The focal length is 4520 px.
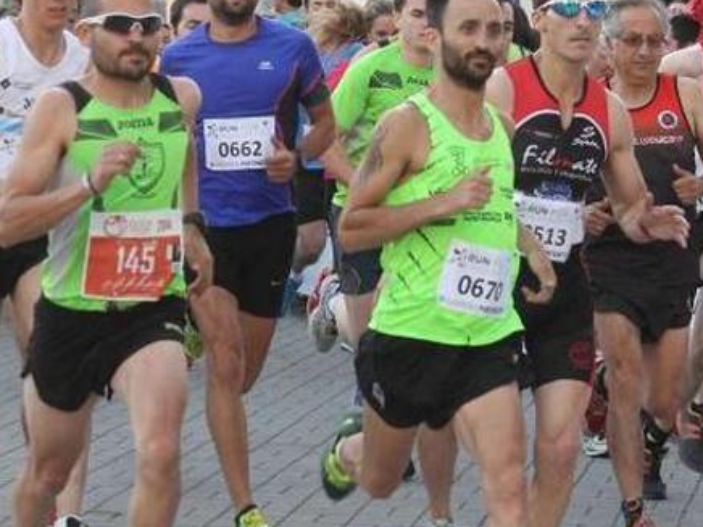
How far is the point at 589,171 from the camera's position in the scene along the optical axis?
46.5ft

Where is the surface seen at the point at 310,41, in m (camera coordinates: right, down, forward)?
(-0.15, -0.80, 16.33)

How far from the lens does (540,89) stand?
46.0ft

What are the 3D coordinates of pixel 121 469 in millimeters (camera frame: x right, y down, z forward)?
(-957, 859, 18822)

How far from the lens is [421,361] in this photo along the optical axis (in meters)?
12.6

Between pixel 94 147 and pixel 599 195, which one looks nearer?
pixel 94 147

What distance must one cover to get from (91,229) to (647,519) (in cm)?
373

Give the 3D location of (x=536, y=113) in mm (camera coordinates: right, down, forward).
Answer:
(569, -462, 13961)

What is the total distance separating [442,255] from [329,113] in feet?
13.0

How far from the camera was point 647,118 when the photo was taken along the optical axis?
17029 mm

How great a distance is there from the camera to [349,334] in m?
18.2

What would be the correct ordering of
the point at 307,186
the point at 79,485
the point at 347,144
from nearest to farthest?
the point at 79,485 → the point at 347,144 → the point at 307,186

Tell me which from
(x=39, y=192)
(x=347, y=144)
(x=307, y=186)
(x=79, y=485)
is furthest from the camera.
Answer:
(x=307, y=186)

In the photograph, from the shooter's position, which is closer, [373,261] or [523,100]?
[523,100]

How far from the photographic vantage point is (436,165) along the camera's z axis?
1263 cm

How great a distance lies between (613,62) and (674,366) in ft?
4.03

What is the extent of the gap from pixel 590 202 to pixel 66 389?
4.75 m

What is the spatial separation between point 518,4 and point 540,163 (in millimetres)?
12777

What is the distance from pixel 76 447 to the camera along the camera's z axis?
40.9ft

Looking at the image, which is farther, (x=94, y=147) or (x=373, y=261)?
(x=373, y=261)

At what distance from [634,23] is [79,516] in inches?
115

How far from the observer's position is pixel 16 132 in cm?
1507

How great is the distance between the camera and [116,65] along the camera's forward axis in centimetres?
1237
